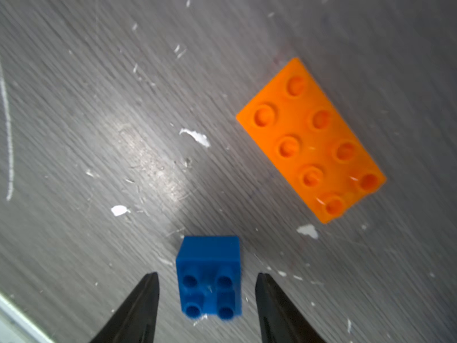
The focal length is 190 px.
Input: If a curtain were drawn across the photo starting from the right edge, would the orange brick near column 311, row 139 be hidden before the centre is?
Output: Yes.
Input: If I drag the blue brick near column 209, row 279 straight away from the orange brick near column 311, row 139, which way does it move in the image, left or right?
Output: Left.
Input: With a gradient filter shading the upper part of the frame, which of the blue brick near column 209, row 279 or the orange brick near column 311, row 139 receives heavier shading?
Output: The orange brick.
